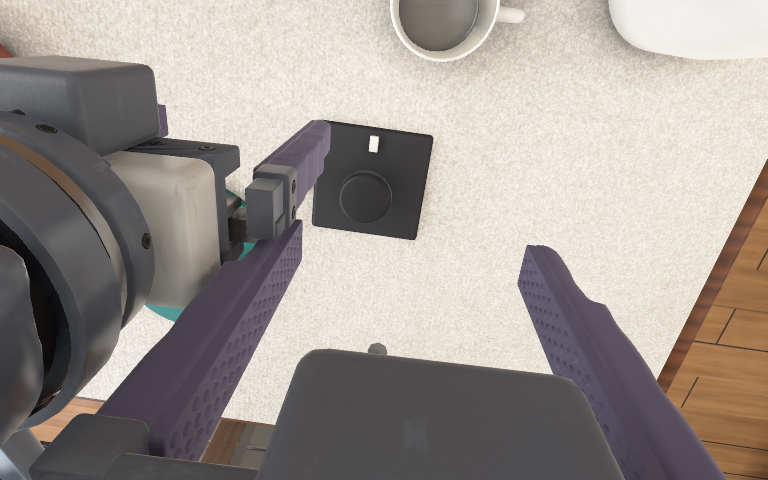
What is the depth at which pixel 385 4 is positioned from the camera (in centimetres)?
38.2

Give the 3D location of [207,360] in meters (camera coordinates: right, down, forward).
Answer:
(-0.036, 0.025, 0.093)

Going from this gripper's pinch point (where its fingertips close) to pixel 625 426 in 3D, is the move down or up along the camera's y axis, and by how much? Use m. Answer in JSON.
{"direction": "down", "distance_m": 0.031}

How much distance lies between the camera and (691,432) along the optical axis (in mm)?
87

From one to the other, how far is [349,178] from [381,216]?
4.5 cm

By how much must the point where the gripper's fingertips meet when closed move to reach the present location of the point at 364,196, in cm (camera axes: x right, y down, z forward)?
(-2.7, -4.3, 23.5)

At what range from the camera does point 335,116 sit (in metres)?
0.424

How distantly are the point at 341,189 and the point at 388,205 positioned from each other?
0.044 m

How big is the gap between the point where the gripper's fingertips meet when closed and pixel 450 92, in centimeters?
28.1

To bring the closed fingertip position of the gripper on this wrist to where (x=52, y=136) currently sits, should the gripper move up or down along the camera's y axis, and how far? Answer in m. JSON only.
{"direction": "up", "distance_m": 0.027}

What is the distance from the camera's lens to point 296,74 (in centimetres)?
41.1

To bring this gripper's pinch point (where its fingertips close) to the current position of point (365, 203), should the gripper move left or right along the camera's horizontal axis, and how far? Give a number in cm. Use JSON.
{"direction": "left", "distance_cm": 2.7}

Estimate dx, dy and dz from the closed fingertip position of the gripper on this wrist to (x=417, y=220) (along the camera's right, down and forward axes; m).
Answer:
(0.024, -0.024, 0.291)

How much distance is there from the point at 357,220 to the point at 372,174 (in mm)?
45

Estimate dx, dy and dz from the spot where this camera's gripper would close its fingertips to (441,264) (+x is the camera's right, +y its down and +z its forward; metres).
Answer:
(0.051, 0.022, 0.314)

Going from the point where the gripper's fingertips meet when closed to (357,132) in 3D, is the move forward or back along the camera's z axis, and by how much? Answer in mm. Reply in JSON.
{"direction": "forward", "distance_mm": 257}

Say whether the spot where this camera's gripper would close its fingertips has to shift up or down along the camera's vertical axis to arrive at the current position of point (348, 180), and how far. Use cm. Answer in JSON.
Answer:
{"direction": "up", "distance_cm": 5.7}

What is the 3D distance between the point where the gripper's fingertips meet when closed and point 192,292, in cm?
7.7

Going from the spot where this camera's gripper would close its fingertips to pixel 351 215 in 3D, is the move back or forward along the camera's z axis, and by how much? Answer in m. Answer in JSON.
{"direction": "forward", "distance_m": 0.243}

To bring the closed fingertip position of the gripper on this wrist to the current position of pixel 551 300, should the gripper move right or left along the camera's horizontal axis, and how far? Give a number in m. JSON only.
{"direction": "right", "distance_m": 0.039}
